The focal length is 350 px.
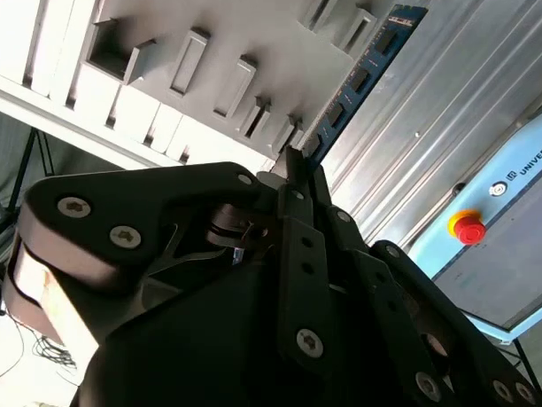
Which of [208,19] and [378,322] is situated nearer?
[378,322]

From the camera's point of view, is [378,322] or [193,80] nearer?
[378,322]

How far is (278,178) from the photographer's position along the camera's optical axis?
0.471ft

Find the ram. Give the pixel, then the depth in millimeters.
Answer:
[368, 63], 142 millimeters

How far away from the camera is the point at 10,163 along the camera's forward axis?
4.179 feet

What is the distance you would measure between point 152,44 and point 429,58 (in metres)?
0.239

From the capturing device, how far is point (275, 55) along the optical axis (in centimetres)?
29.6

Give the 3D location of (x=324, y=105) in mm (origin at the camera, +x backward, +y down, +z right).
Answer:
(-321, -91, 49)

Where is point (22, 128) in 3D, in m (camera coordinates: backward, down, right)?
(-1.197, -0.259, -0.854)

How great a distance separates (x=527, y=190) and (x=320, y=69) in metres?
0.237

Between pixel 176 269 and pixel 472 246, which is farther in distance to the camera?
pixel 472 246

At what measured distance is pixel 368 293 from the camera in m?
0.089

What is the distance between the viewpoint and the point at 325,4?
0.847ft

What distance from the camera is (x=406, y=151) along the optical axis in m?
0.351

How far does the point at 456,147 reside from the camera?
35.0 cm

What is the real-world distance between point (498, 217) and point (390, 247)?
0.985 feet

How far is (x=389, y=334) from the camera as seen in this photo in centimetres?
7.8

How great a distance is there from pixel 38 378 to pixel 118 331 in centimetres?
217.1
